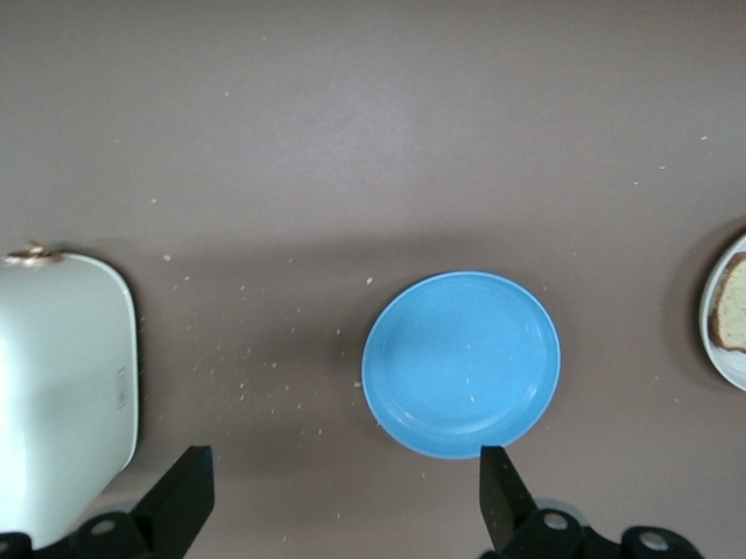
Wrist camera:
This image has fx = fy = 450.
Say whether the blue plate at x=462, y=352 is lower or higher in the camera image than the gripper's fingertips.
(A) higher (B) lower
A

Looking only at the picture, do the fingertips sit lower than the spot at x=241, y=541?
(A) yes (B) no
B

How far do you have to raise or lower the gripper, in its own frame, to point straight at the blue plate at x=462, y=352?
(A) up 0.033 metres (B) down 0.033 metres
B

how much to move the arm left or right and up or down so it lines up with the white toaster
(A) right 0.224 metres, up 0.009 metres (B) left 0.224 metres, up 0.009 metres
B

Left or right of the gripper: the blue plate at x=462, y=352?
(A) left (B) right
B

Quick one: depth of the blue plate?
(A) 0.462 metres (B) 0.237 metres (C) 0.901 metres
A

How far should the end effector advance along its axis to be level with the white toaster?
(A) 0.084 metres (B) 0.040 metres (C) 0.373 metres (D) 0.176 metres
D

